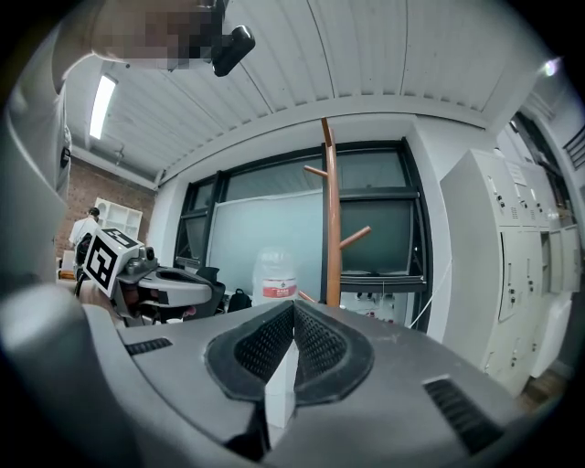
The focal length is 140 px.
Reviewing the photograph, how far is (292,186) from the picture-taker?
1661mm

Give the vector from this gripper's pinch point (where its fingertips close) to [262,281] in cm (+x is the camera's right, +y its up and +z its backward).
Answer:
(-16.8, -21.9, -62.2)

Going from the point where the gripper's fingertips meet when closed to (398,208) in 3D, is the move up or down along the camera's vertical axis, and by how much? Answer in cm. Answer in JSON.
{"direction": "up", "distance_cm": 28.7}

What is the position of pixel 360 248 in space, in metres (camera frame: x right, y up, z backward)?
(0.681, -0.168, -1.336)

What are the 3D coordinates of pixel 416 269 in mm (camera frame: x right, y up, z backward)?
(1167, -358, -1044)

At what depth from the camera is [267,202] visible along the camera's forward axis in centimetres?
164.6

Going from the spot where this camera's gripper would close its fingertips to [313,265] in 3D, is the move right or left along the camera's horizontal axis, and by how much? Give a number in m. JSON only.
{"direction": "right", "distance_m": 0.187}

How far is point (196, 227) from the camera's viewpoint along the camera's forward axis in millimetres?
2095

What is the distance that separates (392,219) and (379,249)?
32.5cm

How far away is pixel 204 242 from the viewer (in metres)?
1.794

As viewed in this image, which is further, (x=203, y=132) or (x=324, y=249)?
(x=203, y=132)

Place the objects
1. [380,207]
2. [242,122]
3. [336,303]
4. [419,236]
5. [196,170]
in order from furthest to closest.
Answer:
[196,170] > [242,122] > [380,207] > [419,236] > [336,303]

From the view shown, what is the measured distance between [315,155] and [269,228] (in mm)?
1074

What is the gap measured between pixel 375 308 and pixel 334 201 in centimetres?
176.6

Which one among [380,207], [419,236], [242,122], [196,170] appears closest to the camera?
[419,236]

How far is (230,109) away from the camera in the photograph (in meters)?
1.263

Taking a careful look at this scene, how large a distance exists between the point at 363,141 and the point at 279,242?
1530mm

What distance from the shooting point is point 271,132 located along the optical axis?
142.5 cm

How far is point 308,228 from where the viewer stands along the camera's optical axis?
1395 mm

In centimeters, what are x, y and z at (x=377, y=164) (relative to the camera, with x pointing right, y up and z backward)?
(98.9, 80.4, -139.3)

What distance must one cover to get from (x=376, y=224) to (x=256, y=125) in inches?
71.75

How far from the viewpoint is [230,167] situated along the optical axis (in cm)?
197.0

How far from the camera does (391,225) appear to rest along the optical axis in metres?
1.225

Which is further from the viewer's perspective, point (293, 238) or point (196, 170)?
point (196, 170)

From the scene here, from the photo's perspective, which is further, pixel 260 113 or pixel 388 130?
pixel 260 113

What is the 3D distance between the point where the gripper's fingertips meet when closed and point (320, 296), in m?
1.196

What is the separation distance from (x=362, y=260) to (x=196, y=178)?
3.025 m
